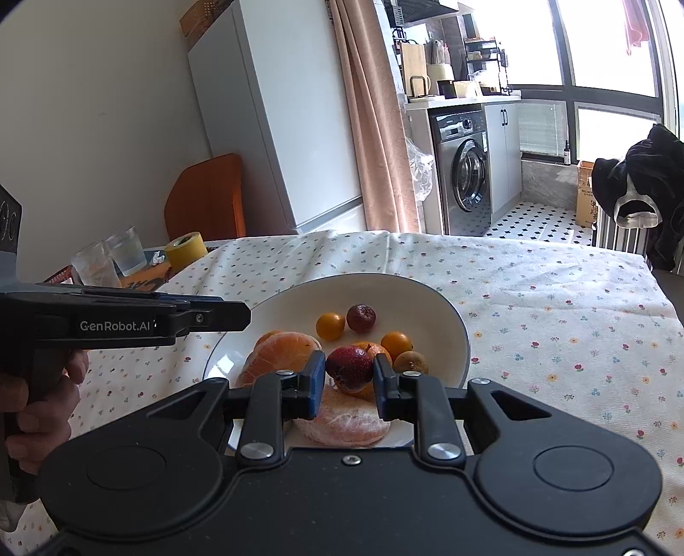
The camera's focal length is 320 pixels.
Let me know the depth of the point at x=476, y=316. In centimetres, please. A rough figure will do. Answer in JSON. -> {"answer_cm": 28}
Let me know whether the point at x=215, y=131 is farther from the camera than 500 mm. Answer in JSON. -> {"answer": true}
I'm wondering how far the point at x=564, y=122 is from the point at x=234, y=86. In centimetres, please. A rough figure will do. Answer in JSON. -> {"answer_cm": 238}
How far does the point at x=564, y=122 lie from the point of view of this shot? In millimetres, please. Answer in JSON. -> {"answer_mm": 1876}
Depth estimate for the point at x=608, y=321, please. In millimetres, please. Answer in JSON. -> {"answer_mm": 222}
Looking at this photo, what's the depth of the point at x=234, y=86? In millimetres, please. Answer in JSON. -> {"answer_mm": 893}
